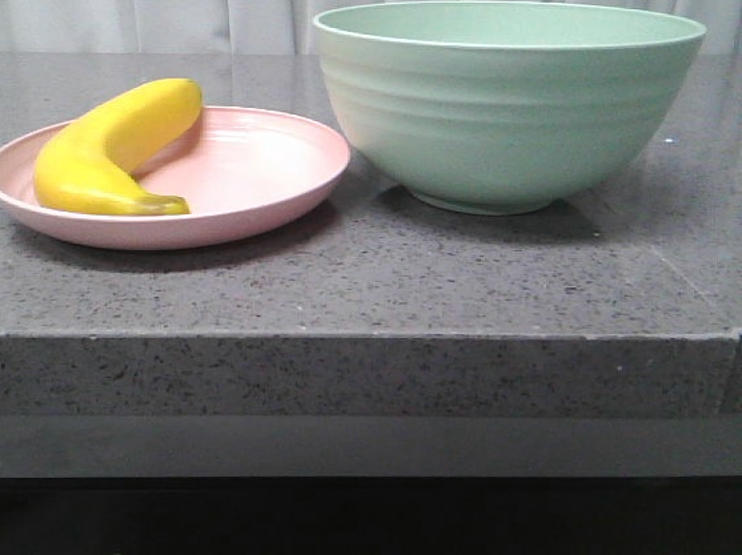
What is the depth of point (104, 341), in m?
0.252
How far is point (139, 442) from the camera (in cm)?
29.5
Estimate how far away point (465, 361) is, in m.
0.254
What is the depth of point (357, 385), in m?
0.259
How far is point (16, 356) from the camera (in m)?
0.255
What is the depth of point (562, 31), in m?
0.426
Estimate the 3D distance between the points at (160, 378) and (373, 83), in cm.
16.1
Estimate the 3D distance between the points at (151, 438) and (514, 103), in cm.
21.7
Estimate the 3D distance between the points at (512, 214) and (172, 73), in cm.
60.6
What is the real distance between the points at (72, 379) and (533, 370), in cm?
18.2
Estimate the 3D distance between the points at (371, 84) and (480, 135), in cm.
5.6
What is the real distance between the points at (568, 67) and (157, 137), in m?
0.235
